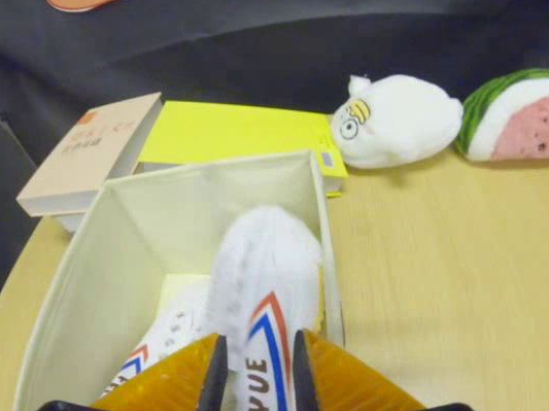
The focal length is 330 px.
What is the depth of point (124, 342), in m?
0.25
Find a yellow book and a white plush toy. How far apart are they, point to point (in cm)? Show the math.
Yellow book: pixel (202, 133), depth ≈ 43.6 cm
White plush toy: pixel (399, 114), depth ≈ 38.8 cm
Gap in the image plane ≈ 25.7 cm
Depth gap = 43.6 − 38.8 = 4.8 cm
Total distance = √(gap in the image plane² + depth gap²) = √(25.7² + 4.8²) = 26.1 cm
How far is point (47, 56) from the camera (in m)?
0.53
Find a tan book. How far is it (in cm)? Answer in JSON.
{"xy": [97, 150], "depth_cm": 40.2}
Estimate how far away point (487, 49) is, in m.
0.53
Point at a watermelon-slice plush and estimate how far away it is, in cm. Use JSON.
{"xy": [532, 117], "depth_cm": 34.0}
